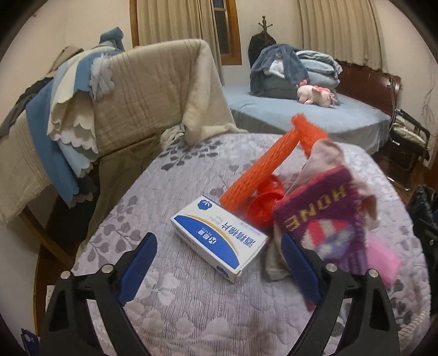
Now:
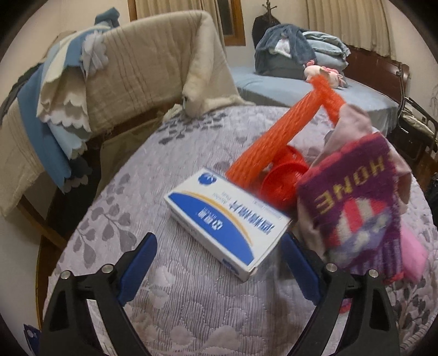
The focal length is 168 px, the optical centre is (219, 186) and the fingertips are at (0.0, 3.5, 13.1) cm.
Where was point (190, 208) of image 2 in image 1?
[191, 228]
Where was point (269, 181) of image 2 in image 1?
[253, 206]
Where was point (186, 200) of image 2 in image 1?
[187, 221]
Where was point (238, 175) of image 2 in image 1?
[229, 202]
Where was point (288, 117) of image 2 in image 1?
[270, 154]
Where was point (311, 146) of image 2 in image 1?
[295, 172]
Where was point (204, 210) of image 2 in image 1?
[202, 229]
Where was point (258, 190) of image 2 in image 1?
[244, 213]
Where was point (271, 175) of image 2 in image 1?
[255, 202]
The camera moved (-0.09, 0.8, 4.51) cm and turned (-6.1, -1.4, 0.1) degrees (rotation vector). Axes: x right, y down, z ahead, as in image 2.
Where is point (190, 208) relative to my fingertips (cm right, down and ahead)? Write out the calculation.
Same point in image 1: (191, 228)
Lens distortion: small
Without the rotation = (191, 228) rotated by (6.1, 1.4, -0.1) degrees = (196, 209)
Shift in x = 196 - 190 = 6 px, too small to triangulate
Depth ≈ 14.0 cm
Right of the camera = (x - centre x) * depth / focal length = (190 - 219) * 14.0 / 168 = -2.4 cm
Down from the camera = (y - centre y) * depth / focal length = (208 - 186) * 14.0 / 168 = 1.8 cm
From the fingertips = (right, down, depth) - fingertips = (-2.4, 1.8, 14.0) - (0.0, 3.5, 13.1) = (-2.4, -1.7, 0.9) cm
Between the fingers? maybe
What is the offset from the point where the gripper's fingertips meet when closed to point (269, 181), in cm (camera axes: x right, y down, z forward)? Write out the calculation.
Same point in image 1: (253, 206)
Lens distortion: small
Without the rotation = (253, 206) rotated by (6.1, 1.4, -0.1) degrees = (257, 188)
Shift in x = 257 - 269 = -12 px
Pixels from centre = 257 - 219 = 38 px
Depth = (focal length * move right - pixels from centre * move ahead) / shift = (168 * (-0.09) - 38 * 4.51) / (-12) = (-15.12 - 171.38) / (-12) = -186.5 / (-12) = 15.5 cm
Right of the camera ≈ 4.8 cm
Down from the camera ≈ -0.5 cm
From the fingertips = (right, down, depth) - fingertips = (4.8, -0.5, 15.5) - (0.0, 3.5, 13.1) = (4.8, -4.0, 2.4) cm
Between the fingers? no
